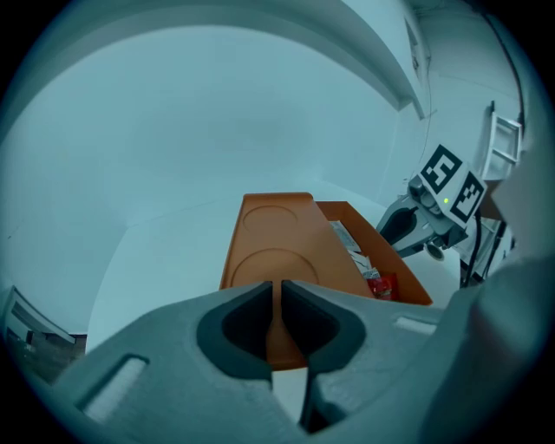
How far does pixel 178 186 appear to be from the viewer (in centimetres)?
34.5

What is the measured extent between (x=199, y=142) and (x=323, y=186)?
483 mm

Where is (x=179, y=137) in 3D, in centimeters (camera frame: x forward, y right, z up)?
(27.9, -27.2, 23.5)

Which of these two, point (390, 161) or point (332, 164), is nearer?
point (332, 164)

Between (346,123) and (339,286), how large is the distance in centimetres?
72.6

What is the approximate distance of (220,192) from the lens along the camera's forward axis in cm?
42.7

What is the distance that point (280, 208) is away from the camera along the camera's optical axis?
0.21 meters

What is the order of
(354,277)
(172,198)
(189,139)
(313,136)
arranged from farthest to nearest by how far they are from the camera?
(313,136), (172,198), (189,139), (354,277)

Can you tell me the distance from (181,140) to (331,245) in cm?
44.4

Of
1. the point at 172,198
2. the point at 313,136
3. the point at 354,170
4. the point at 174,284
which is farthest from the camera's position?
the point at 354,170

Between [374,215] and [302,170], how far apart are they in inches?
13.26

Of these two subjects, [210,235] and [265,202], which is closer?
[265,202]

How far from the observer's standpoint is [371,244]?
0.21m

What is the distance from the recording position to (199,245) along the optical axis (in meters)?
0.27

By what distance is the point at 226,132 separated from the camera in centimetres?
33.5

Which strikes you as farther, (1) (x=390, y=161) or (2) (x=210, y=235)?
(1) (x=390, y=161)

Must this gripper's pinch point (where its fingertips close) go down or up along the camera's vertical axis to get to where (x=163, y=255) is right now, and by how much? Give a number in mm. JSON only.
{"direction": "down", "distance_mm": 25}

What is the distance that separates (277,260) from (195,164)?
388 mm

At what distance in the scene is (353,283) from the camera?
0.380 feet

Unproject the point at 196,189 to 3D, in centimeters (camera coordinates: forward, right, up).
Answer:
(37.9, -26.2, 10.3)

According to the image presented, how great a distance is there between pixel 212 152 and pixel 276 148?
0.716ft

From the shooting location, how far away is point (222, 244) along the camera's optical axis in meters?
0.28

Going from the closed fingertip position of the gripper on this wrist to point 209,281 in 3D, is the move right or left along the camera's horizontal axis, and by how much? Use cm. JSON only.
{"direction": "left", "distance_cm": 12.9}

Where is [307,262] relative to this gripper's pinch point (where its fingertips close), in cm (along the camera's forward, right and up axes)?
(2.4, 2.4, 1.0)

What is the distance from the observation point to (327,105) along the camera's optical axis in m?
0.42

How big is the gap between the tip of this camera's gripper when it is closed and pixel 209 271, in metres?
0.18

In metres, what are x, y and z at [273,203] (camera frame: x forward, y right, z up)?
(0.227, -0.006, 0.031)
